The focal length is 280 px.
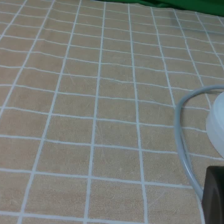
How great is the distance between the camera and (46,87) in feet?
1.18

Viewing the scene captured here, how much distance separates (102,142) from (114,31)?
0.914 ft

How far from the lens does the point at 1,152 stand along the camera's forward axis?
27.2cm

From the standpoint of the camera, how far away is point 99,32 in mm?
498

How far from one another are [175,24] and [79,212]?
1.488ft

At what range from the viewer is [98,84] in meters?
0.38

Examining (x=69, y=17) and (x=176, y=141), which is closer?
(x=176, y=141)

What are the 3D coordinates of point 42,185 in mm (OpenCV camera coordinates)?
(-61, 65, 249)

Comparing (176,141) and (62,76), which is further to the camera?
(62,76)

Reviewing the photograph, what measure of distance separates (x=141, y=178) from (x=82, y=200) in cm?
6.1

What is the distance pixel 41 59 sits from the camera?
0.41 m

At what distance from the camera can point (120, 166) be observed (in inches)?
10.80

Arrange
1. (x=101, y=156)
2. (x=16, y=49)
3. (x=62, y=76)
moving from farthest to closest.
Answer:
1. (x=16, y=49)
2. (x=62, y=76)
3. (x=101, y=156)

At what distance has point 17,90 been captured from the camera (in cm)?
34.6

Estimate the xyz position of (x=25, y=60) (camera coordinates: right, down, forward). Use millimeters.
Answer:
(-121, -72, 400)

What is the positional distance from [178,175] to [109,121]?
9.8 centimetres

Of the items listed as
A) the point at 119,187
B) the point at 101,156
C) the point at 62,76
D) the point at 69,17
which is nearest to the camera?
the point at 119,187

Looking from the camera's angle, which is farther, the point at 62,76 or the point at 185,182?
the point at 62,76

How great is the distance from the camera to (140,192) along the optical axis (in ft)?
0.83

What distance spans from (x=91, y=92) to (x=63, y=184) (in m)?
0.14

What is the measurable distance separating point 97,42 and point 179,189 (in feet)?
0.96

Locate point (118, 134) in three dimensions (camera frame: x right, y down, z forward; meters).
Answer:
(0.007, 0.024, 0.309)

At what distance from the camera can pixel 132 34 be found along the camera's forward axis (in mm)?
509
